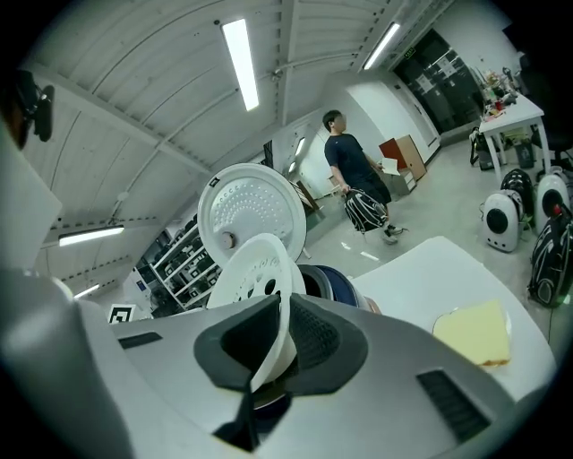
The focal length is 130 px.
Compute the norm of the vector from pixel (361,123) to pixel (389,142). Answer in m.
Looks like 0.73 metres.
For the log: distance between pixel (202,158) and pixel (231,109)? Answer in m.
It comes to 1.13 metres.
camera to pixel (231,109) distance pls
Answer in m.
Pixel (231,109) sits about 1.68 metres away.
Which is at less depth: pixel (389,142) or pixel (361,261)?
Pixel (361,261) is closest.
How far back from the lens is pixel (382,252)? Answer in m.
Roughly 1.38 metres.
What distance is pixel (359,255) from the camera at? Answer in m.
That's 1.63 metres.
